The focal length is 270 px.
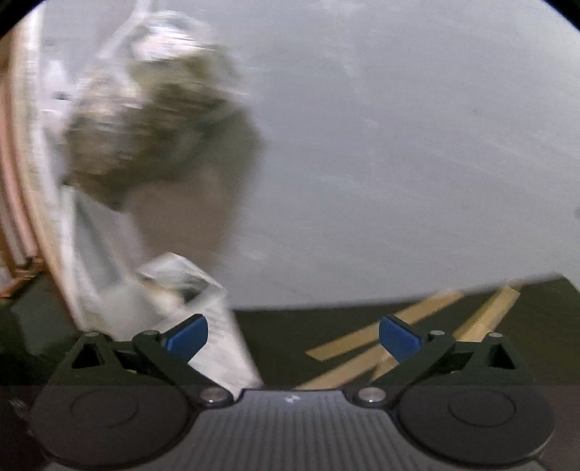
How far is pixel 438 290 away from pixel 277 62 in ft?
1.370

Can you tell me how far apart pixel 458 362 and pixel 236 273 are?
43.1 cm

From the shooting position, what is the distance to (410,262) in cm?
39.0

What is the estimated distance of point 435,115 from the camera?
299 mm

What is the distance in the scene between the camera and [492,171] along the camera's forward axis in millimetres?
305

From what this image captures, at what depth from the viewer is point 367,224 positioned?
38.4 cm

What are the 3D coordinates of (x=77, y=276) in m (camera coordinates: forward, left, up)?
(0.505, 0.538, -0.069)

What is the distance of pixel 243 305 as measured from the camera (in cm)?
49.9

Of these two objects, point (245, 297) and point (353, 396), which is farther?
point (245, 297)

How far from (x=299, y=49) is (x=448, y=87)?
0.211 metres

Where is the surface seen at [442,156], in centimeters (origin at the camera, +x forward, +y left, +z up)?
(31.9, -20.0, 12.5)

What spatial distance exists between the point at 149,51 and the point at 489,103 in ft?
1.461

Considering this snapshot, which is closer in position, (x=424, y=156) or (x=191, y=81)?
(x=191, y=81)

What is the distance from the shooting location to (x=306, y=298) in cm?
45.8

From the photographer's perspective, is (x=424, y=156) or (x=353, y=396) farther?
(x=424, y=156)

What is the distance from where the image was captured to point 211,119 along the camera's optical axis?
0.315 m

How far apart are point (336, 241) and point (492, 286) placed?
0.279 metres

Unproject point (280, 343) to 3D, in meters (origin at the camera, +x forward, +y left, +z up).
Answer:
(0.370, 0.023, -0.135)

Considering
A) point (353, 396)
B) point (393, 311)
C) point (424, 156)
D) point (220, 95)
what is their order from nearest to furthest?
point (353, 396) < point (220, 95) < point (424, 156) < point (393, 311)

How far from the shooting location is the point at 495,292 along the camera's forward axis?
0.321 metres

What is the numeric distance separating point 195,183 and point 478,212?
1.471 ft

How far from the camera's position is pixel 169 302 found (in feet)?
0.864

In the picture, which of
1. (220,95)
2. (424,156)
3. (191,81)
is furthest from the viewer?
(424,156)
